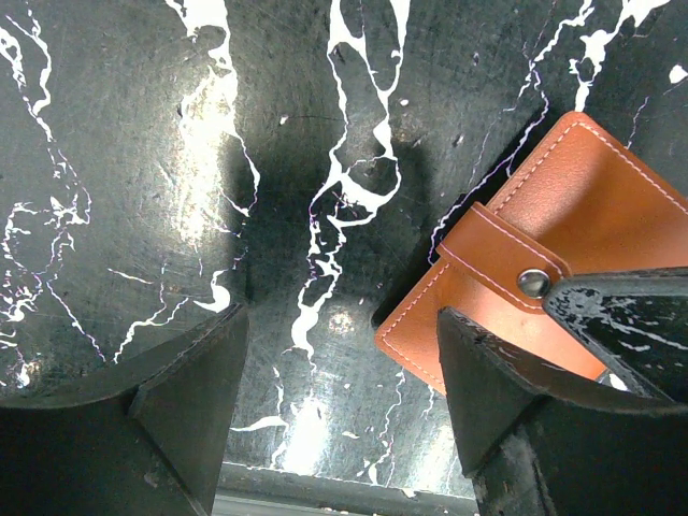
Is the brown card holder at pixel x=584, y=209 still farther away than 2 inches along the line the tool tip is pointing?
Nope.
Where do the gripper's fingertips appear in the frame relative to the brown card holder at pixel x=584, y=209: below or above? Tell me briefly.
In the frame, the gripper's fingertips are below the brown card holder at pixel x=584, y=209.
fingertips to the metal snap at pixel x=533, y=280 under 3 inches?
Yep.
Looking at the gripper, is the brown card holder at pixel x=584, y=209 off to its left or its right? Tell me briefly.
I'm going with right.
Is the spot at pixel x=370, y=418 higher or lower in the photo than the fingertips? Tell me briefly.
The spot at pixel x=370, y=418 is lower in the photo.
